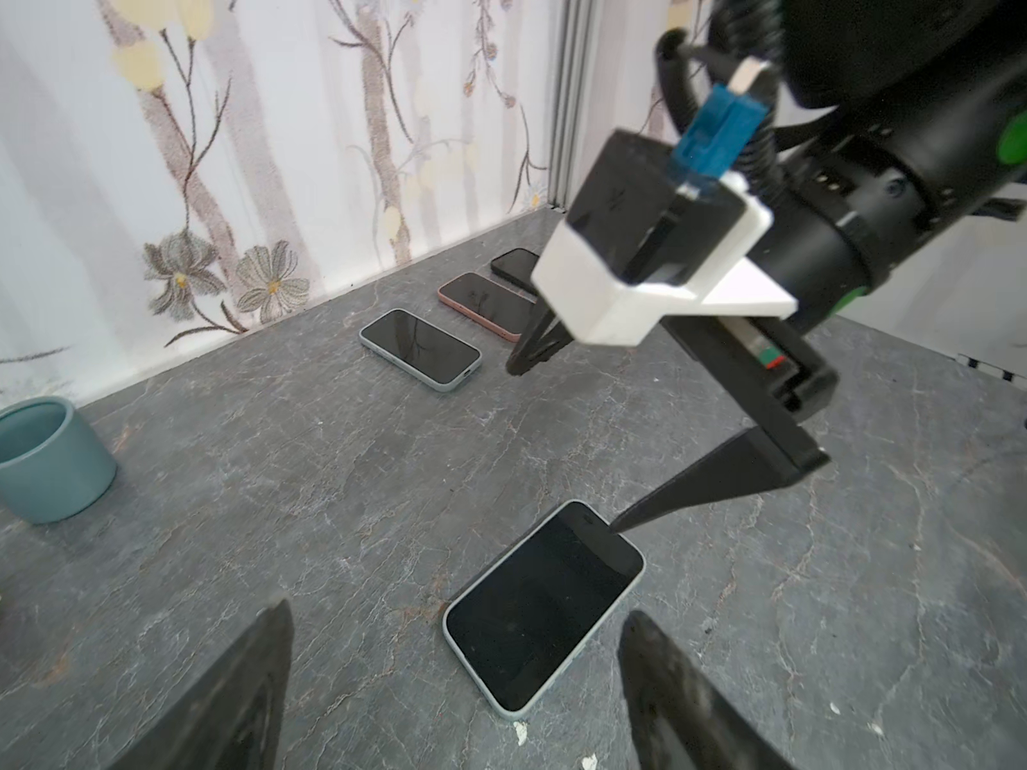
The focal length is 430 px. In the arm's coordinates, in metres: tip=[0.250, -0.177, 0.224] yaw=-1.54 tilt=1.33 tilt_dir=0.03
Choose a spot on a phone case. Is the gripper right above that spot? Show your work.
Phone case: at (507, 715)
Going straight down, the gripper lands: below the image
Error right in the image ≈ 0.029 m
Error up in the image ≈ 0.035 m
Image right, in the arm's axes = (cos(yaw), sin(yaw)) = (cos(-1.54), sin(-1.54)) = (0.031, -1.000)
Image up, in the arm's axes = (-sin(yaw), cos(yaw)) = (1.000, 0.031)
Move = error right · image right + error up · image up = 0.029 · (0.031, -1.000) + 0.035 · (1.000, 0.031) = (0.036, -0.028) m
New position = tip + move = (0.250, -0.177) + (0.036, -0.028) = (0.286, -0.205) m
Distance to move = √(0.036² + (-0.028)²) = 0.046 m
Lined up (within 0.02 m)? 0.046 ≥ 0.02, so no
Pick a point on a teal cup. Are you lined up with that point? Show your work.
Teal cup: at (32, 453)
Going straight down, the gripper lands: below the image
Error right in the image ≈ -0.319 m
Error up in the image ≈ 0.180 m
Image right, in the arm's axes = (cos(yaw), sin(yaw)) = (cos(-1.54), sin(-1.54)) = (0.031, -1.000)
Image up, in the arm's axes = (-sin(yaw), cos(yaw)) = (1.000, 0.031)
Move = error right · image right + error up · image up = -0.319 · (0.031, -1.000) + 0.180 · (1.000, 0.031) = (0.170, 0.325) m
New position = tip + move = (0.250, -0.177) + (0.170, 0.325) = (0.420, 0.148) m
Distance to move = √(0.170² + 0.325²) = 0.367 m
Lined up (within 0.02 m)? 0.367 ≥ 0.02, so no
